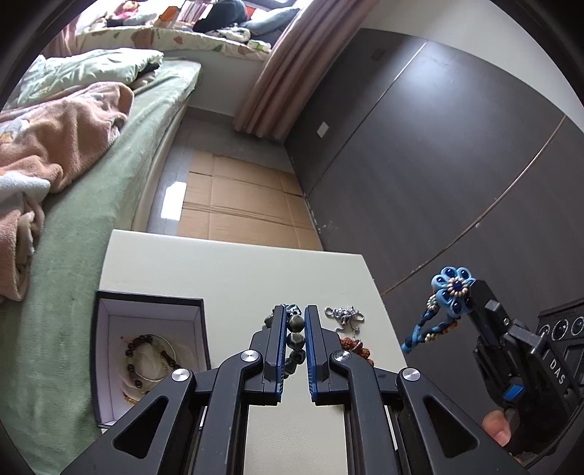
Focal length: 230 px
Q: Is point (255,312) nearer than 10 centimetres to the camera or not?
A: no
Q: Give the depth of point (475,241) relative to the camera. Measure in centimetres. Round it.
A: Looks like 49 centimetres.
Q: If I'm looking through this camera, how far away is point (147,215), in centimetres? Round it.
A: Roughly 58 centimetres from the viewpoint.
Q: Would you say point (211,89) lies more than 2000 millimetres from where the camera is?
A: no
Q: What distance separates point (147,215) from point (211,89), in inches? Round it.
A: roughly 45 inches
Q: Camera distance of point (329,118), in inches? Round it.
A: Estimated at 45 inches.
